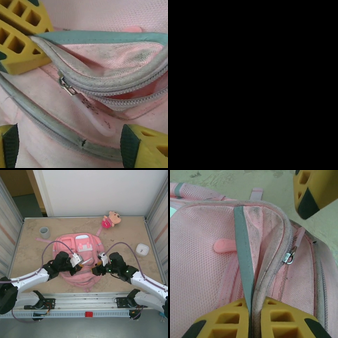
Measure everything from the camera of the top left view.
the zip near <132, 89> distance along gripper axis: 1.5 cm
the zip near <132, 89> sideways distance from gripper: Right by 3.2 cm
